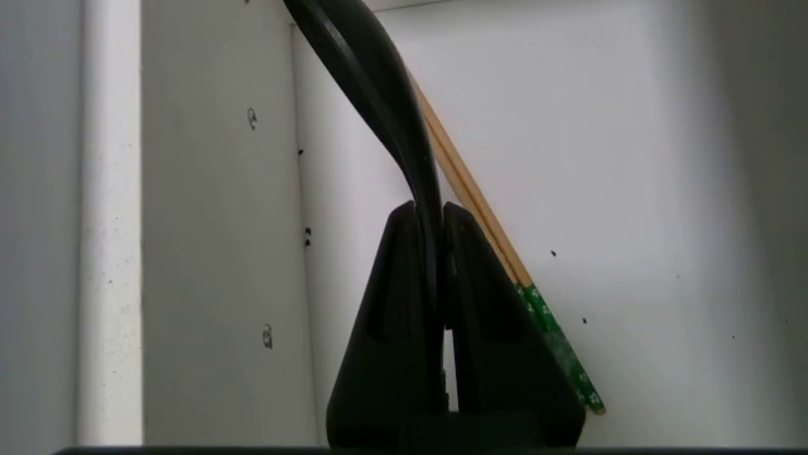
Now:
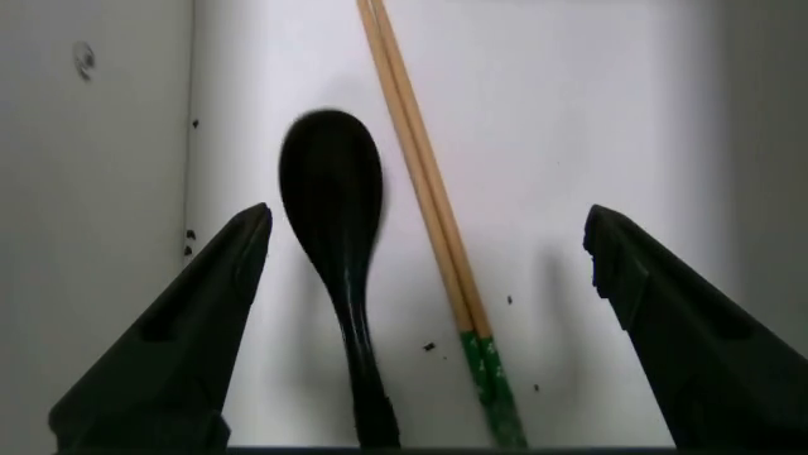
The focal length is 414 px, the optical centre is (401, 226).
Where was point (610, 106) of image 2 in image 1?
[616, 90]
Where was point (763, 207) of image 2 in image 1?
[765, 152]
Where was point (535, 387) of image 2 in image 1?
[584, 320]
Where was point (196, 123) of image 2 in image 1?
[301, 151]
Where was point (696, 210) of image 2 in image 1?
[703, 162]
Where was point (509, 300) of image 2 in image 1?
[553, 253]
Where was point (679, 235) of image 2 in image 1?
[691, 185]
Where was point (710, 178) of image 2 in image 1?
[712, 135]
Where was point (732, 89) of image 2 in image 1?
[723, 59]
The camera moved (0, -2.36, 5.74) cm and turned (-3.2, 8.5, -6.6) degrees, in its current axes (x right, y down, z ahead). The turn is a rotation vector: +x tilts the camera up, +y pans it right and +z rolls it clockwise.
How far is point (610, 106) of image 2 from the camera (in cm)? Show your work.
Match in image 1: (616, 90)
Lens distortion: small
Without the rotation = (616, 90) rotated by (3.2, -8.5, 6.6) degrees = (561, 95)
Shift in x = 561 - 610 = -49 px
Pixels from centre = 561 - 401 = 160 px
Depth = (focal length * move right - pixels from centre * move ahead) / shift = (414 * 0 - 160 * 5.74) / (-49) = (0 - 918.4) / (-49) = -918.4 / (-49) = 18.7 cm
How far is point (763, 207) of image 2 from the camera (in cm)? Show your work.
Match in image 1: (765, 152)
Lens distortion: small
Without the rotation = (765, 152) rotated by (3.2, -8.5, 6.6) degrees = (677, 172)
Shift in x = 677 - 763 = -86 px
Pixels from centre = 677 - 401 = 276 px
Depth = (focal length * move right - pixels from centre * move ahead) / shift = (414 * 0 - 276 * 5.74) / (-86) = (0 - 1584.24) / (-86) = -1584.24 / (-86) = 18.4 cm
